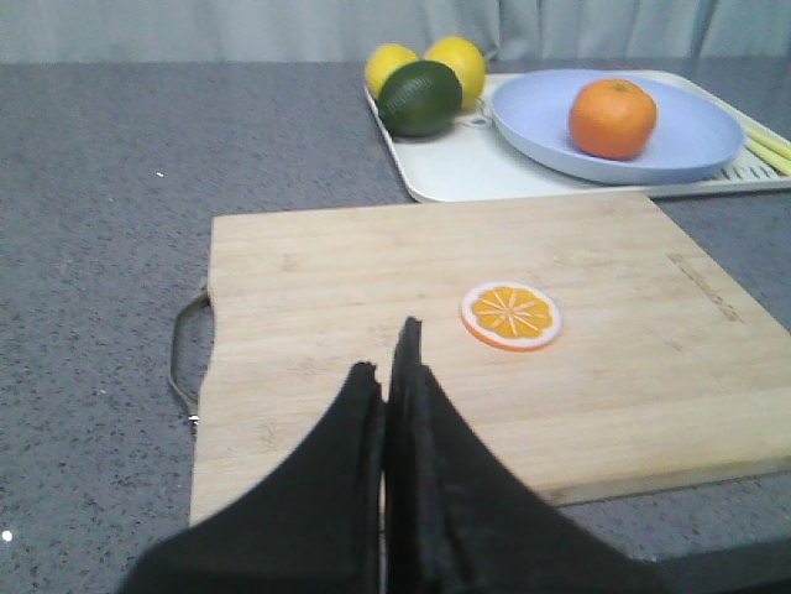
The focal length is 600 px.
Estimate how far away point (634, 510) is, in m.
0.27
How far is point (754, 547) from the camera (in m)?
0.27
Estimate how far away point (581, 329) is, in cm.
34.6
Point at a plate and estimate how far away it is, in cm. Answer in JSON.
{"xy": [696, 136], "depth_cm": 59.0}
